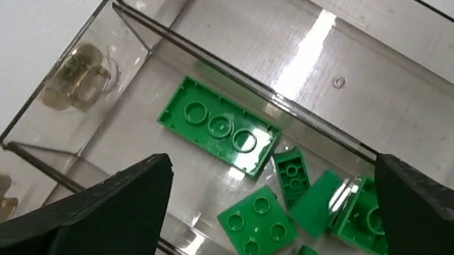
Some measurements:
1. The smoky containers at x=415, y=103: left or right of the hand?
Right.
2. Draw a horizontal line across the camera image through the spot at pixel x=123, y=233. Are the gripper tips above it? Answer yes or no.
Yes.
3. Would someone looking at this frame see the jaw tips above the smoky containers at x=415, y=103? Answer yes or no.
No.
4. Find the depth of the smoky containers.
24.4 cm.
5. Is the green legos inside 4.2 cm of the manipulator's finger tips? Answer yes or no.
No.
